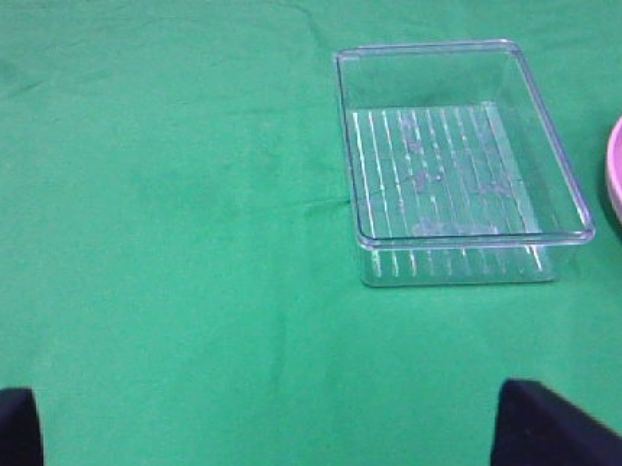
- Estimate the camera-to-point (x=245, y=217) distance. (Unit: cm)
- 48.1 cm.
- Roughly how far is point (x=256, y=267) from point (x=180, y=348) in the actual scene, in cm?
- 7.4 cm.
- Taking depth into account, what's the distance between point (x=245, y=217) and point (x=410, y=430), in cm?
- 18.0 cm.
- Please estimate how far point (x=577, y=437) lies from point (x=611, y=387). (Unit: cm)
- 33.4 cm.
